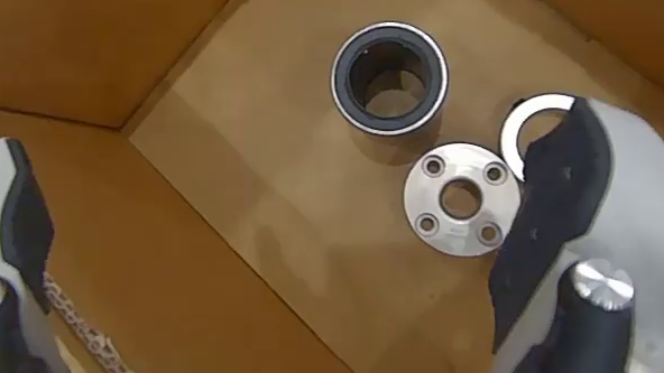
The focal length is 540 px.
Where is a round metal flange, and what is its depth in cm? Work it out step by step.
Location: (462, 194)
Edge pixels: (462, 143), (462, 255)
Apparent size = 255 - 143 = 112 px
True size: about 5.6 cm
Depth = focal length * true size / apparent size = 540 * 5.6 / 112 = 27.0 cm
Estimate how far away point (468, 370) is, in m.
0.277
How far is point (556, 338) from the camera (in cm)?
7.2
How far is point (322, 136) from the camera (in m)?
0.311
